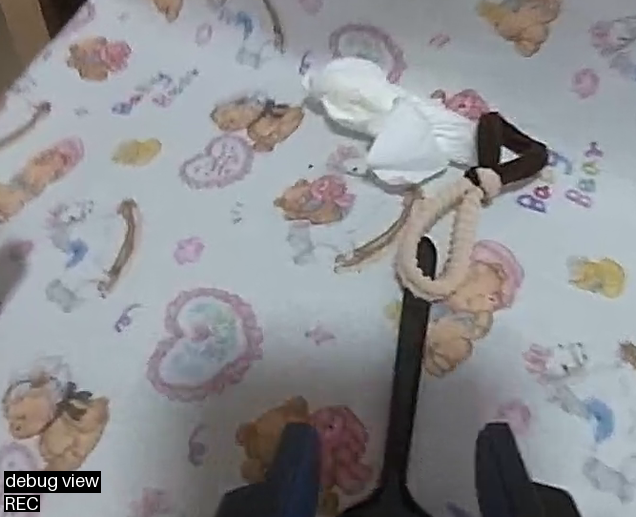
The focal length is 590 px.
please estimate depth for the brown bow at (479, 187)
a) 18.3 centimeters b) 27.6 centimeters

a

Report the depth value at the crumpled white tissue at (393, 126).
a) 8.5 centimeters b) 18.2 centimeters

b

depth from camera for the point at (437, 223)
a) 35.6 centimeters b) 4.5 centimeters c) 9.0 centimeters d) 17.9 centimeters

d

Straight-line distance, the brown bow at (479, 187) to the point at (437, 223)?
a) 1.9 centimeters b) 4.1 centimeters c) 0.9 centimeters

a

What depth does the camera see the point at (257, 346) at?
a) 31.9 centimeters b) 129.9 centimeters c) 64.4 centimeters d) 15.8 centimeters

d

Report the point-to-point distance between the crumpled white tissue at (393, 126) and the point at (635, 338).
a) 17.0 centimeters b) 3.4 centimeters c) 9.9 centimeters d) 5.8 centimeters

c

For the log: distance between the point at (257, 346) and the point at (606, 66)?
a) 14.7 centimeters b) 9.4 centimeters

a

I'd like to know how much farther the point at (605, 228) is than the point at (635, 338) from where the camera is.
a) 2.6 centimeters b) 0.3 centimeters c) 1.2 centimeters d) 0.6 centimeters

a

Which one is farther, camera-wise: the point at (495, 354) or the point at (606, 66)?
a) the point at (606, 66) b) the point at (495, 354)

a

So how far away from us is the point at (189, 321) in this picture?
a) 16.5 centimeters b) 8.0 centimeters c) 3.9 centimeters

a

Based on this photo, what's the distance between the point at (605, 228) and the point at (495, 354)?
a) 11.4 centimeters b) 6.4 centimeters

b

